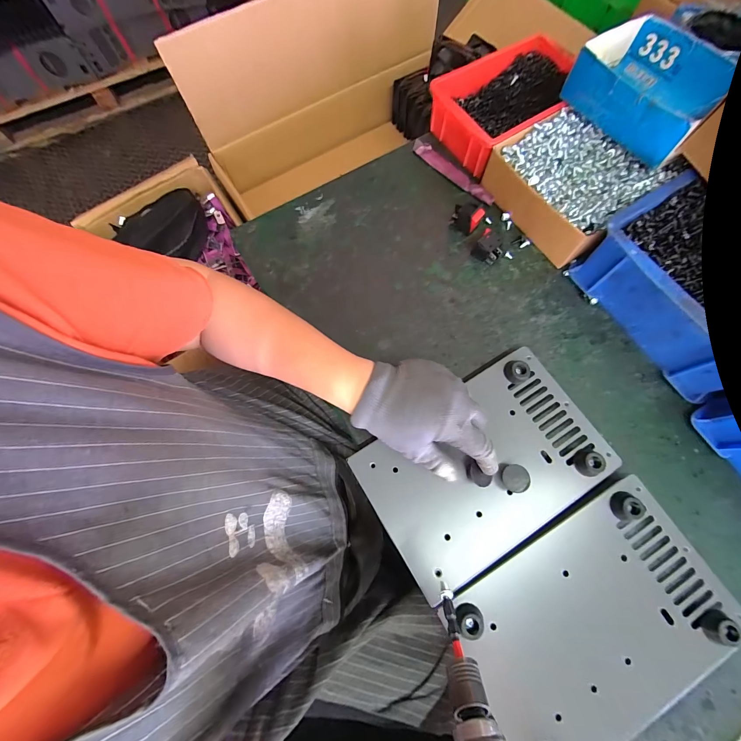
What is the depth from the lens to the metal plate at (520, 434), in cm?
31.6
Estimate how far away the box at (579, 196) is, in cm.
40.5
